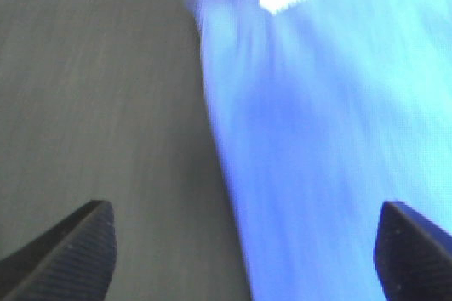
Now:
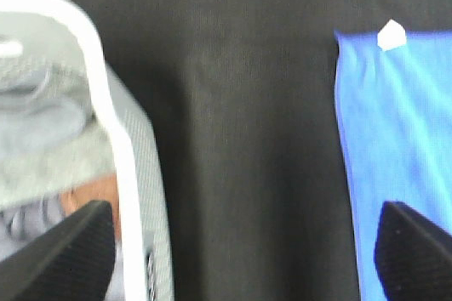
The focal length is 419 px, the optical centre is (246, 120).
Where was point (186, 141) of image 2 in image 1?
out of view
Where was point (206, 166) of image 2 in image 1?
[9, 234]
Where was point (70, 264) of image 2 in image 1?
on the gripper
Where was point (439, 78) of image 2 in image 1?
[371, 37]
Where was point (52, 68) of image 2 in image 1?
out of view
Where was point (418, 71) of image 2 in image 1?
[337, 30]
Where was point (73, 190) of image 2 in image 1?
out of view
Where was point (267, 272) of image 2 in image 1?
out of view
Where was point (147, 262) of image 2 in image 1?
out of view
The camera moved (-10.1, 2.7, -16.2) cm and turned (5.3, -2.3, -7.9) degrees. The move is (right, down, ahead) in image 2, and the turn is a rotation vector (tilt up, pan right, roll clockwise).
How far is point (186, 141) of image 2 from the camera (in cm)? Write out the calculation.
In image 1: out of view, so can't triangulate
Estimated depth: about 42.1 cm
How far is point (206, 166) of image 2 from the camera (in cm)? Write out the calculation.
In image 1: (9, 234)
Lens distortion: small
Corrected for the turn = (9, 234) rotated by (-5.3, 2.3, 7.9) degrees = (9, 240)
Disparity in x = 9 - 206 = -197 px
Pixels from centre = 9 - 246 = -237 px
Depth = (focal length * move right - pixels from centre * move ahead) / disparity = (419 * (-10.1) - (-237) * (-16.2)) / (-197) = (-4231.9 - 3839.4) / (-197) = -8071.3 / (-197) = 41.0 cm
